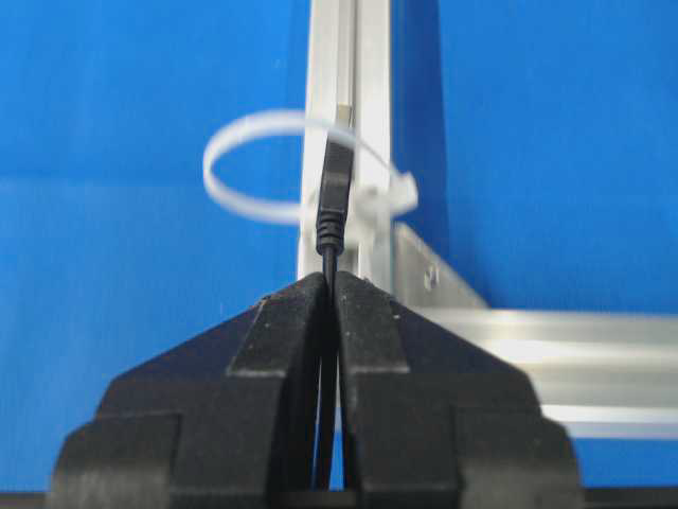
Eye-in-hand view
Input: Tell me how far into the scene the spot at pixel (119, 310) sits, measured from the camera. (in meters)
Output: 0.233m.
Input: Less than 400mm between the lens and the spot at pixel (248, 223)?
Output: Yes.
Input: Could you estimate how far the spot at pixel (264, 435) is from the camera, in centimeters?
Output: 6.9cm.
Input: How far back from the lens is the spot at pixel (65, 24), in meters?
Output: 0.290m.
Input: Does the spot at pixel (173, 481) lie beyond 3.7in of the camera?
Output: No.
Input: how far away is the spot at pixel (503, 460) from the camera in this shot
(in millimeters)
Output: 66mm.
